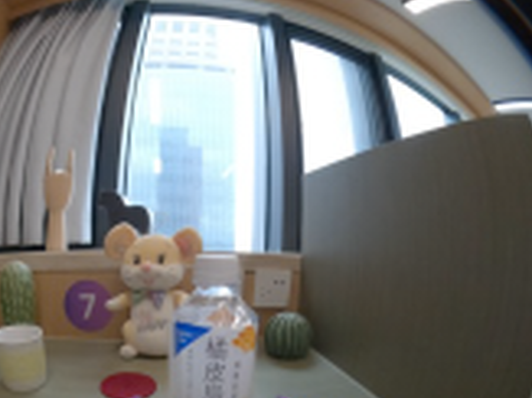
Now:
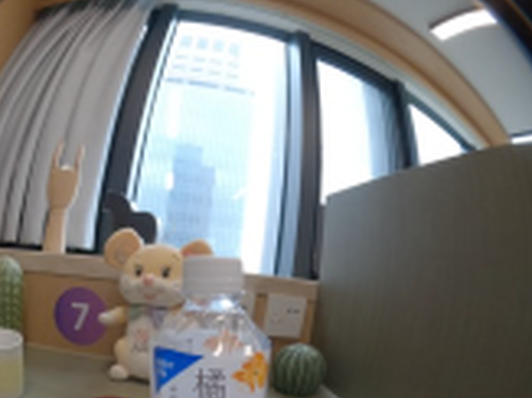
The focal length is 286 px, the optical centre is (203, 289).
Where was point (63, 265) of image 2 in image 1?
[67, 262]
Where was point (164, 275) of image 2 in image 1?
[160, 262]
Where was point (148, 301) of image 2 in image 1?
[148, 286]
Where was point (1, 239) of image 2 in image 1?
[4, 244]
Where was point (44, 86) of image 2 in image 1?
[27, 94]
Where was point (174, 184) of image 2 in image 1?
[162, 167]
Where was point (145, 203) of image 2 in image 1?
[135, 189]
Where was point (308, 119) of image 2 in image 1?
[286, 97]
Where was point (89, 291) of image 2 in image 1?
[94, 283]
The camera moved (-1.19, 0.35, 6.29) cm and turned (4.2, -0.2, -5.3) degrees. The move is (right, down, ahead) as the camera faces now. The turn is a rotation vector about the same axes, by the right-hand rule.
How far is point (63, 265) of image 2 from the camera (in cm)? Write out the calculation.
In image 1: (67, 262)
Lens distortion: too large to triangulate
Depth by eye: about 52.6 cm
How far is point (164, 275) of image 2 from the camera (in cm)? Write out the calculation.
In image 1: (160, 262)
Lens distortion: small
Corrected for the turn = (160, 262) rotated by (-4.2, 0.2, 5.3) degrees = (163, 279)
Disparity in y = 279 - 275 = 4 px, too small to triangulate
Depth by eye: about 46.6 cm
